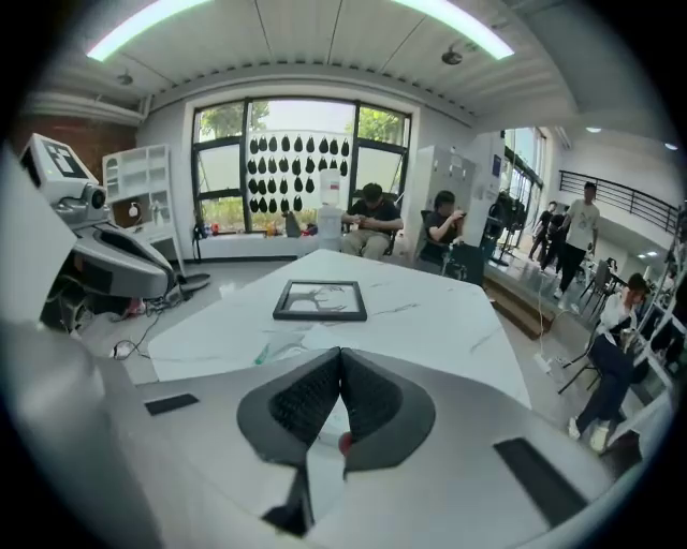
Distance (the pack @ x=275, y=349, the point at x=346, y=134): 292 centimetres
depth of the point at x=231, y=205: 223 centimetres
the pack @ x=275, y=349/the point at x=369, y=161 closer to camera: The pack @ x=275, y=349
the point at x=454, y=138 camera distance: 204 centimetres
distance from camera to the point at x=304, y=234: 231 centimetres
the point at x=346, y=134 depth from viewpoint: 209 centimetres
